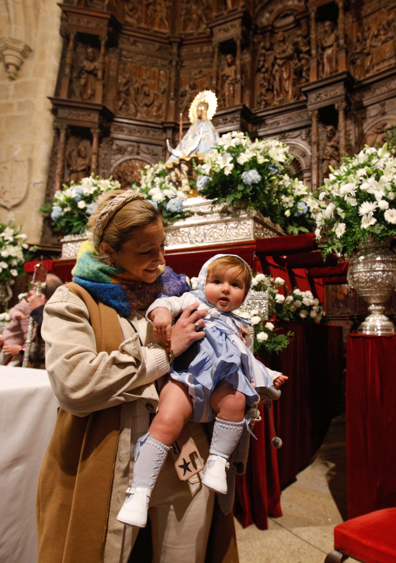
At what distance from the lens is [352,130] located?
22.9ft

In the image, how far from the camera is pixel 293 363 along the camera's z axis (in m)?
3.17

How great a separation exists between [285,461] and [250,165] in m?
2.59

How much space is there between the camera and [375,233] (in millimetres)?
2502

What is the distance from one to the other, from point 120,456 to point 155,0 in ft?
36.3

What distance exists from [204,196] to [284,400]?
2.08 m

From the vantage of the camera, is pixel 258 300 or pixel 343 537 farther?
pixel 258 300

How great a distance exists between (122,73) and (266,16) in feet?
11.7

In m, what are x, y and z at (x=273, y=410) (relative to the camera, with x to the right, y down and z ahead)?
(0.56, 0.96, 2.77)

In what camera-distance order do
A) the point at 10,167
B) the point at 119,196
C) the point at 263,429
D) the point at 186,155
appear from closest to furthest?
the point at 119,196 < the point at 263,429 < the point at 186,155 < the point at 10,167

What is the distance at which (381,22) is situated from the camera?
23.2ft

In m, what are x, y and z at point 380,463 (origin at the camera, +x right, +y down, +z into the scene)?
(1.15, 1.15, 2.36)

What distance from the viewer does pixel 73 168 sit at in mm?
8234

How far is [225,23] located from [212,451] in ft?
31.3

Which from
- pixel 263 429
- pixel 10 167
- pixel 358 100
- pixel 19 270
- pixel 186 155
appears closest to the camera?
pixel 263 429

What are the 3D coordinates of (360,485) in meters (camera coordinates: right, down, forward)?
(1.04, 1.31, 2.40)

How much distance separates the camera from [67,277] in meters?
4.51

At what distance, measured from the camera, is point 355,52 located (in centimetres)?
732

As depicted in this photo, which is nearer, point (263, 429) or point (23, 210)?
point (263, 429)

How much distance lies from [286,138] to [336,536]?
296 inches

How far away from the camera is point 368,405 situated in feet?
8.00

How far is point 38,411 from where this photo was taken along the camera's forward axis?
66.5 inches

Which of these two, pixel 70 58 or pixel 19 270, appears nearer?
pixel 19 270
